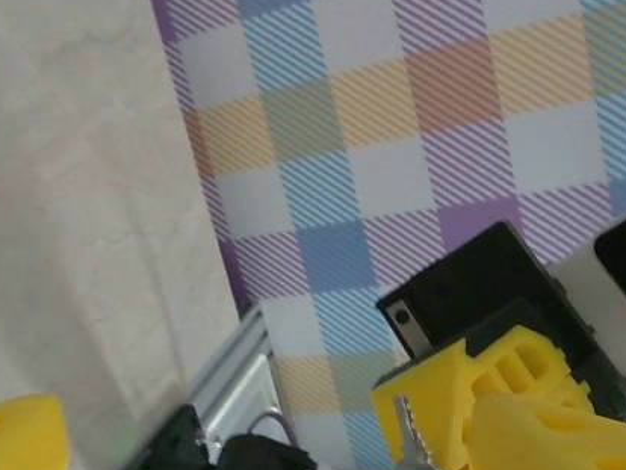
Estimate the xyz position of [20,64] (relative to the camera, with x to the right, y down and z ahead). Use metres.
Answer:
(-0.232, -0.136, 0.445)

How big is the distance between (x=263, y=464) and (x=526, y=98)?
44.9cm

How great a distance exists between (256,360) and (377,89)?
368mm

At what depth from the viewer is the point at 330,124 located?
70.0cm

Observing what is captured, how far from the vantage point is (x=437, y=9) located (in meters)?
0.630

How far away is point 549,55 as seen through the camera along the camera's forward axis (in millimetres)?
619

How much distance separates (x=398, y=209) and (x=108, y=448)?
407mm

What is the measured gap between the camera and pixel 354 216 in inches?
28.73

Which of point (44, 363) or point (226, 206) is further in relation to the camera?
point (226, 206)

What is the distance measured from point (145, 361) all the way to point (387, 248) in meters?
0.322

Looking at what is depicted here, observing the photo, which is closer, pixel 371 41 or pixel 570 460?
pixel 570 460

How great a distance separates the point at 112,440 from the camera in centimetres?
49.4

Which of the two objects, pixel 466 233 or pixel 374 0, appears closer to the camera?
pixel 374 0

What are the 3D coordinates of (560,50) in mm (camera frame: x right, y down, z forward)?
(251, -189, 615)

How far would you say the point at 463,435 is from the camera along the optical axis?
0.158m

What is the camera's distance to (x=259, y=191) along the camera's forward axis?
752 millimetres

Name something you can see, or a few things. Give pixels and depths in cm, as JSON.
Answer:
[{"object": "key", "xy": [407, 460], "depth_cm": 15.2}]

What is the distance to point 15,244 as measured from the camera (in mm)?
421
